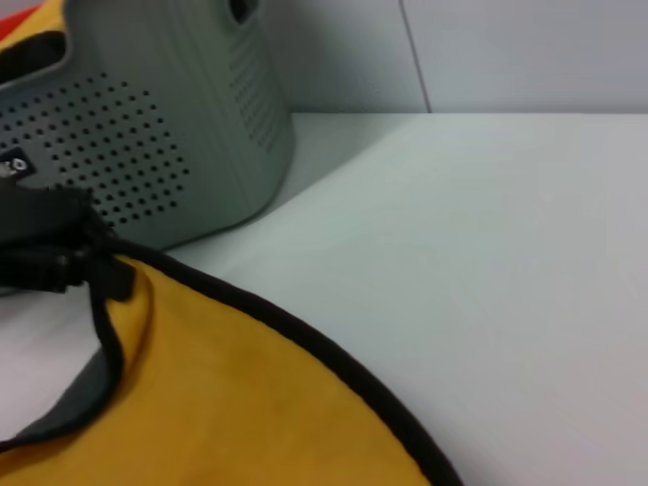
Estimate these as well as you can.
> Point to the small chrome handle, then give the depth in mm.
Not in this picture.
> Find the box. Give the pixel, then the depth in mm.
(161, 141), 440 millimetres
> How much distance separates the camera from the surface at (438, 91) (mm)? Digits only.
550
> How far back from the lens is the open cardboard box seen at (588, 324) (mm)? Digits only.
Not found.
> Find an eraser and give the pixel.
Not in view.
